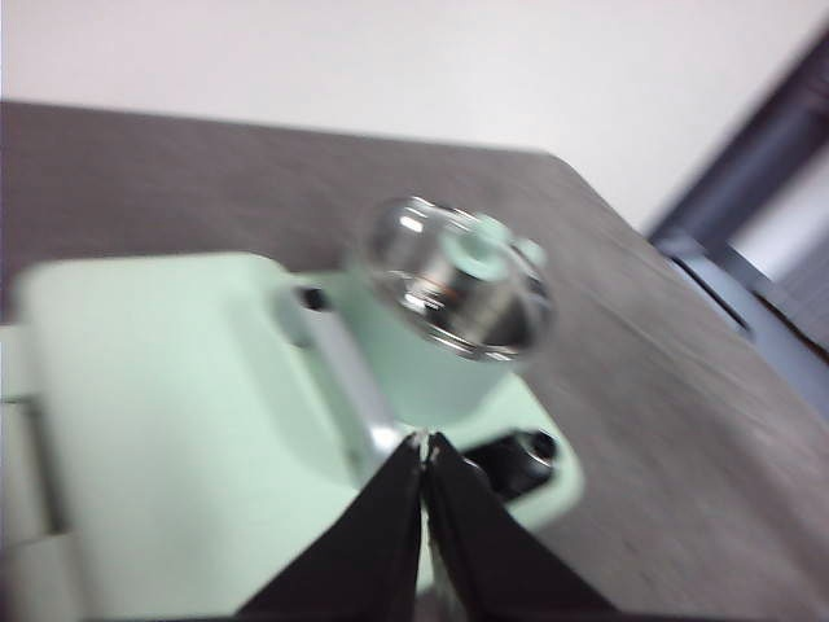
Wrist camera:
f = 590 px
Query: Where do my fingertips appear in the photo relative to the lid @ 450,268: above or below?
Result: Below.
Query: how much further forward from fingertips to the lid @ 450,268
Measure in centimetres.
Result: 32.7 cm.
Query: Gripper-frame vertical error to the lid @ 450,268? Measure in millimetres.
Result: 56 mm down.
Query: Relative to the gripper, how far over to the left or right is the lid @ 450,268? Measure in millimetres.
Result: 19 mm right.
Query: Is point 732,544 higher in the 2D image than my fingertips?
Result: No.
